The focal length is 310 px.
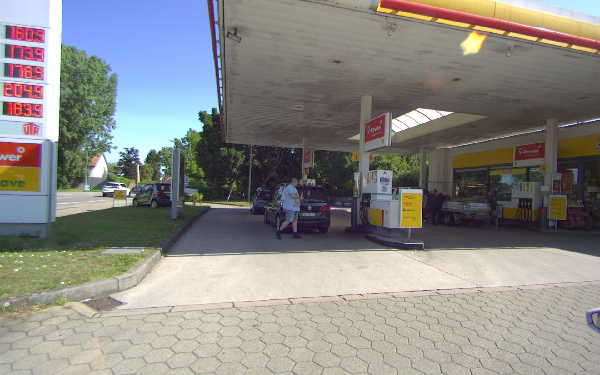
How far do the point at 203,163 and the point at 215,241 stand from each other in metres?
30.9

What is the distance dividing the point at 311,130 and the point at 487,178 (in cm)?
1060

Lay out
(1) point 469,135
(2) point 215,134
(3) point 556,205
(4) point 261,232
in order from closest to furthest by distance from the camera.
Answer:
(4) point 261,232 → (3) point 556,205 → (1) point 469,135 → (2) point 215,134

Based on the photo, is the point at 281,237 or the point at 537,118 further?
the point at 537,118

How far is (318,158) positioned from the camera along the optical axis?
131ft

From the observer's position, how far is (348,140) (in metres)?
21.4

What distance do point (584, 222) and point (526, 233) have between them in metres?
6.36

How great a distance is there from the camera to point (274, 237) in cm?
884

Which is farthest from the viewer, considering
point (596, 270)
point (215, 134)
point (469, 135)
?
point (215, 134)

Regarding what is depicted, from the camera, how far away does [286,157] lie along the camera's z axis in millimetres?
39258

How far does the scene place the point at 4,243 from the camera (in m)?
6.24

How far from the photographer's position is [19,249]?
5937 mm

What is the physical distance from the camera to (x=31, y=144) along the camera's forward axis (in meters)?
6.90

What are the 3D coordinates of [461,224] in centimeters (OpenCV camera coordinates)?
(716, 151, 1389)

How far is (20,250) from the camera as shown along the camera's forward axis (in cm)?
581

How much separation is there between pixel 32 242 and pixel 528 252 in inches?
449

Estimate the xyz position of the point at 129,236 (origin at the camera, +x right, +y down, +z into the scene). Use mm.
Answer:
(-4302, 1104, 7658)

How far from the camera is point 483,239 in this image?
9557 mm

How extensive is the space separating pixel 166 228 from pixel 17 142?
149 inches

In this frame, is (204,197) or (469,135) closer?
(469,135)

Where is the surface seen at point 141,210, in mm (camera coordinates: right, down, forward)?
(-7688, 930, 14666)

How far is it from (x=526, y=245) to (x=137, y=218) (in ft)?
41.8

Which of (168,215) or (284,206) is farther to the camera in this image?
(168,215)
